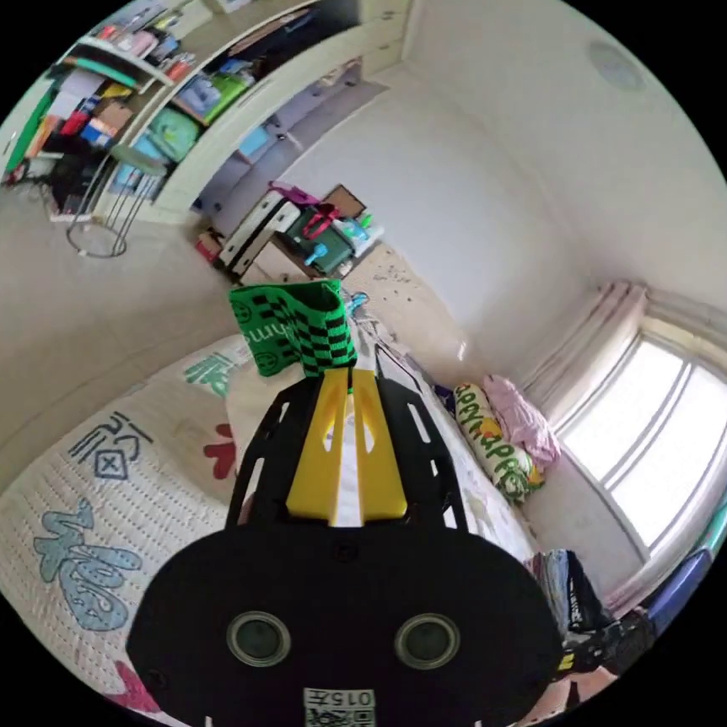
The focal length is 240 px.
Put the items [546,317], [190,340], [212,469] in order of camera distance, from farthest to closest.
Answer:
[546,317]
[190,340]
[212,469]

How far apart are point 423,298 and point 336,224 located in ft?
4.137

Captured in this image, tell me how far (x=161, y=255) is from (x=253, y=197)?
4.211ft

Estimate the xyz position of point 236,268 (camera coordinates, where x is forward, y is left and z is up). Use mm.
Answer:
(2063, 1259, 955)

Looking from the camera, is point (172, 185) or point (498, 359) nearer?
point (172, 185)

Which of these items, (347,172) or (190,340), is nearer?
(190,340)

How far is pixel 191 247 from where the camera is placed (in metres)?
1.987

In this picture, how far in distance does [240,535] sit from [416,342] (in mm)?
2821

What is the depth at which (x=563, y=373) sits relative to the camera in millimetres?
2295

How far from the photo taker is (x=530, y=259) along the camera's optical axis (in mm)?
2414

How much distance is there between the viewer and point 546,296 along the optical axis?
2.570 m

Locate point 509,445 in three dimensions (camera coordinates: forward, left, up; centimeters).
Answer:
(172.1, -123.3, -68.1)

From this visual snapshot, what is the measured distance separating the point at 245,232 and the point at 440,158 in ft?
7.638

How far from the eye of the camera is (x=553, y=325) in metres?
2.707

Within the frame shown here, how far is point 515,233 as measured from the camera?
91.22 inches

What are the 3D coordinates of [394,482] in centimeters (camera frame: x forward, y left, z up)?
(6.9, -1.0, -3.7)

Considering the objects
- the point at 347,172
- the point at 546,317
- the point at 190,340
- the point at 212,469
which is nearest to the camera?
the point at 212,469

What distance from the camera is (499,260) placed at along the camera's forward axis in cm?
246.0

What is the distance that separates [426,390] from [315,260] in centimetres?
164.7

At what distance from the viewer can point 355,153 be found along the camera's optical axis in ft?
6.779

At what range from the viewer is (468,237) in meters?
2.389

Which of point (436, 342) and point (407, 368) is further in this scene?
point (436, 342)

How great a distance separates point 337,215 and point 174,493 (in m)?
2.480
